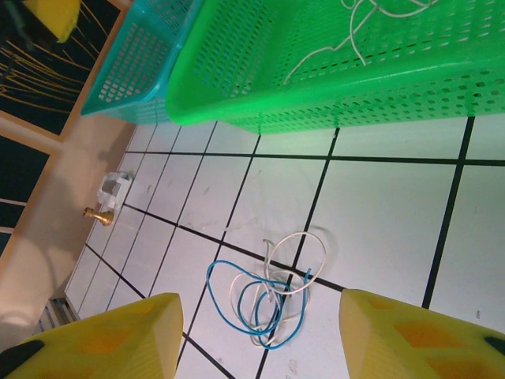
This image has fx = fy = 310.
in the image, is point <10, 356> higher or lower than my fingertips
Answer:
Lower
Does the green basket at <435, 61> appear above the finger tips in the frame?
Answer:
Yes
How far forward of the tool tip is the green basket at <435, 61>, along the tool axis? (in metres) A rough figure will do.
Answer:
Approximately 0.06 metres
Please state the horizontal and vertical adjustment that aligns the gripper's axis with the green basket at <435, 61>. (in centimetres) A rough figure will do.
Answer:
7 centimetres to the right, 6 centimetres up
